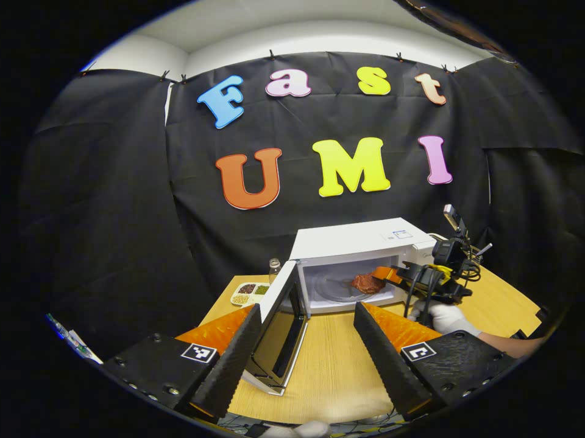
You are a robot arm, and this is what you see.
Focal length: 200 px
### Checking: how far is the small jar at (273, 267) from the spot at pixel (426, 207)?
About 79.7 centimeters apart.

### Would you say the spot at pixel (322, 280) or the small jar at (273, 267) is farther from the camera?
Looks like the spot at pixel (322, 280).

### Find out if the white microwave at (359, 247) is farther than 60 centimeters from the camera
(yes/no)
no

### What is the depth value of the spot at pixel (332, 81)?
About 73.6 centimeters.

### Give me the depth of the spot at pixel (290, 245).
Close to 86.6 centimeters.

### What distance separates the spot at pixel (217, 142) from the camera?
It's roughly 80.4 centimeters from the lens.

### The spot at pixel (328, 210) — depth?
Depth: 85.2 centimeters.

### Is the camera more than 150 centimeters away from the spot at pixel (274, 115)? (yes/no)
no

